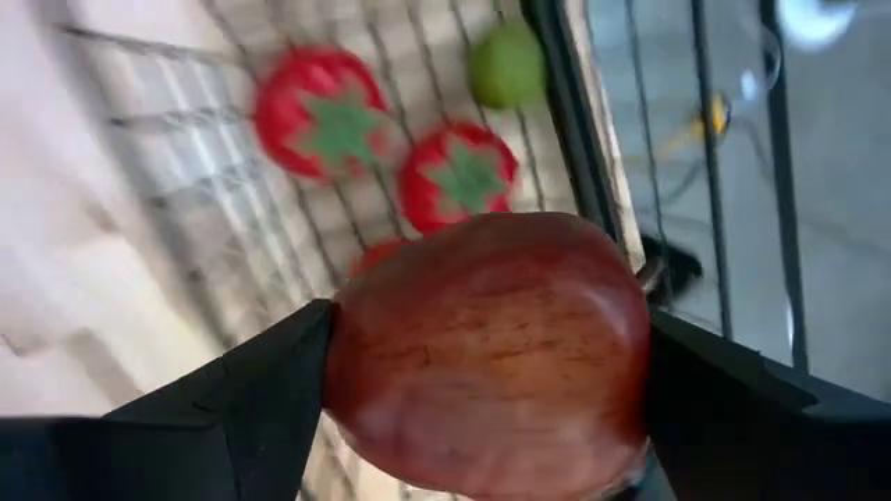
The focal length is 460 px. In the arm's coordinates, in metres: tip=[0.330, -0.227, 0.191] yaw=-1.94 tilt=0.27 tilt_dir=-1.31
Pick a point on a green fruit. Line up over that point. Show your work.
Green fruit: at (506, 64)
Where the gripper would land: (485, 324)
Gap right in the image: about 0.061 m
Gap up in the image: about 0.090 m
Image right, in the arm's axes = (cos(yaw), sin(yaw)) = (cos(-1.94), sin(-1.94)) = (-0.361, -0.933)
Image up, in the arm's axes = (-sin(yaw), cos(yaw)) = (0.933, -0.361)
Move = gap right * image right + gap up * image up = 0.061 * (-0.361, -0.933) + 0.090 * (0.933, -0.361) = (0.062, -0.089) m
New position = tip + move = (0.330, -0.227) + (0.062, -0.089) = (0.392, -0.316) m
Distance to move = sqrt(0.062^2 + (-0.089)^2) = 0.108 m
Lined up to begin with (within 0.02 m)? 0.108 >= 0.02, so no
